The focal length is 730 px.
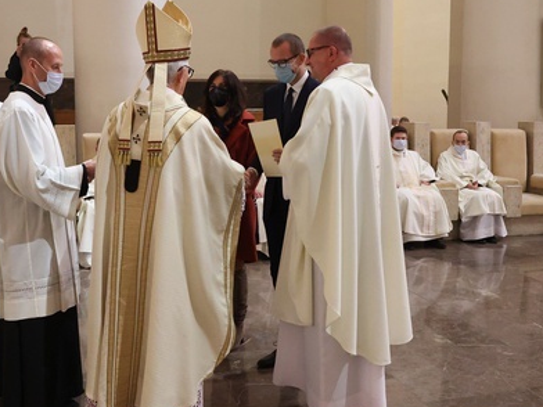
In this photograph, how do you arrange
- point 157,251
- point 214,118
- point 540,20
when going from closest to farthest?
point 157,251 → point 214,118 → point 540,20

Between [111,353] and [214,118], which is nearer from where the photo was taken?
[111,353]

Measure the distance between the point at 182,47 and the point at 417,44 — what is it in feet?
37.7

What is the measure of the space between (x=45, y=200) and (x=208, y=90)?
119 cm

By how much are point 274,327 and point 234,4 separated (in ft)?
24.6

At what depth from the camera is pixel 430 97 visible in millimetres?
13568

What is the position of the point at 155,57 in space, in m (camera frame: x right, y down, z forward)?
(-0.46, -0.58, 2.87)

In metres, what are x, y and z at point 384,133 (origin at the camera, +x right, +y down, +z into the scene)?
(0.50, -0.31, 3.25)

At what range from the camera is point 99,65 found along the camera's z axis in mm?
7119

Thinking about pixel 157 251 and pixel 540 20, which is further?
pixel 540 20

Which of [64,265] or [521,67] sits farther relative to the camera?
[521,67]

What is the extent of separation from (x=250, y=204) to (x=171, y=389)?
56.2 inches

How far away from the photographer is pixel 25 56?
3.26 m

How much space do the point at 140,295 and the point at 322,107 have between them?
1.07 meters

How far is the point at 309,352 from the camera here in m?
3.24

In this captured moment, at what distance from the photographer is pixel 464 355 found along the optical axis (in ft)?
14.1

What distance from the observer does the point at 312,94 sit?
10.2ft

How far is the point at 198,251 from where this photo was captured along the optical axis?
2.91 m

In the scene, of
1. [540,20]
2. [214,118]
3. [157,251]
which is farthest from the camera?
[540,20]

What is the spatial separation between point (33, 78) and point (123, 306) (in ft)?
3.77

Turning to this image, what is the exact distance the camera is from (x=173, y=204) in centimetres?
286

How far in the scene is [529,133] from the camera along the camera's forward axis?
354 inches

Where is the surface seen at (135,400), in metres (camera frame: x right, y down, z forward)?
(-0.56, 0.81, 3.01)
